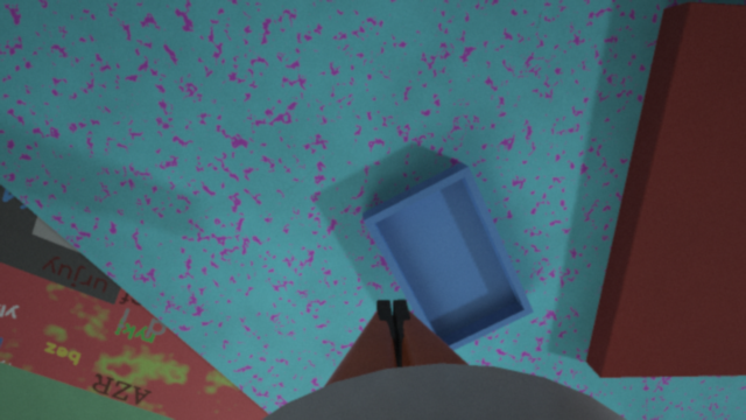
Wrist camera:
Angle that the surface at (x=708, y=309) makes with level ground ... 0 degrees
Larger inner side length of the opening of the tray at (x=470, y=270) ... 7 cm
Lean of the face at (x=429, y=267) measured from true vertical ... 90 degrees
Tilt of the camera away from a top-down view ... 17 degrees
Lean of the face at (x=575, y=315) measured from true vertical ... 90 degrees
